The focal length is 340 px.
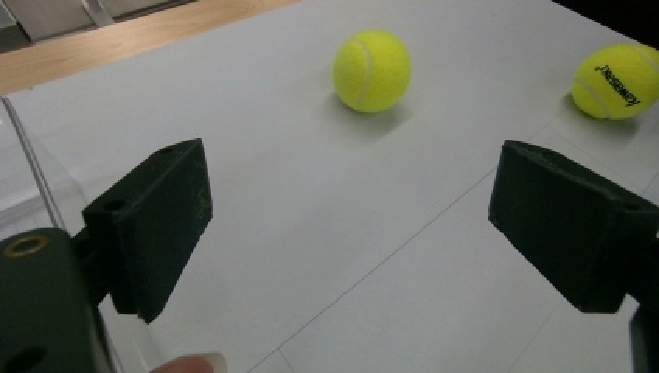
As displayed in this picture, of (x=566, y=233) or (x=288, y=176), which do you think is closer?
(x=566, y=233)

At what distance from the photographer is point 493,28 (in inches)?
16.23

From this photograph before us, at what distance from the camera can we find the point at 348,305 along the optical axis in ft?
0.666

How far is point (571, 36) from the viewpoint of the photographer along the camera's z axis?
42.2 centimetres

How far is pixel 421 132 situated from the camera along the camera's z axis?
29.4 cm

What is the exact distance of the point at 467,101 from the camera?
32.5cm

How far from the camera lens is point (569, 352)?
0.200 metres

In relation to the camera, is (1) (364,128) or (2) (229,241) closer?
(2) (229,241)

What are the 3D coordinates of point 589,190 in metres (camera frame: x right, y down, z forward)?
(0.053, 0.001, 0.068)

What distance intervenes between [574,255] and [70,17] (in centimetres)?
197.1

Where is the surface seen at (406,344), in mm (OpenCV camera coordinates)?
(45, 91, 194)

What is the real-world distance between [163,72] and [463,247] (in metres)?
0.296

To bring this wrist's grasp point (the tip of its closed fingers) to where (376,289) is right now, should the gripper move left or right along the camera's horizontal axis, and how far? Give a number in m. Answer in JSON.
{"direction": "right", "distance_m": 0.025}

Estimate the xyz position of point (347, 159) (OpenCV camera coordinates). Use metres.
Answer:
(0.014, -0.022, 0.269)

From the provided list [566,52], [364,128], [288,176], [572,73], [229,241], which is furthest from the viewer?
[566,52]

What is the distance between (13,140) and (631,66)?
1.620 feet

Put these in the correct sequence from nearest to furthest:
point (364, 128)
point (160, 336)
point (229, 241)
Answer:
point (160, 336) < point (229, 241) < point (364, 128)

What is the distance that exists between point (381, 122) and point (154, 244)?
0.249 metres

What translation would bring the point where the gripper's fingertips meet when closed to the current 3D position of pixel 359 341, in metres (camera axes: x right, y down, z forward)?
(0.013, 0.093, 0.084)

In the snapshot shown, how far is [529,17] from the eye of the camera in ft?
1.442

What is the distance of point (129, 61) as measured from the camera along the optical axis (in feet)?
1.030

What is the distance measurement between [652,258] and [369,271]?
0.534 ft

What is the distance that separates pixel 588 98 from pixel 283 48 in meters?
0.294

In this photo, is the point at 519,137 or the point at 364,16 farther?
the point at 364,16

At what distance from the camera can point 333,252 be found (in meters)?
0.222

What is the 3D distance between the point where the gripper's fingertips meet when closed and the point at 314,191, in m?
0.141

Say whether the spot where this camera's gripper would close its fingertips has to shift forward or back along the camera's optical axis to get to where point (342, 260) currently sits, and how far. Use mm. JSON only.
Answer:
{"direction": "forward", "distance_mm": 111}
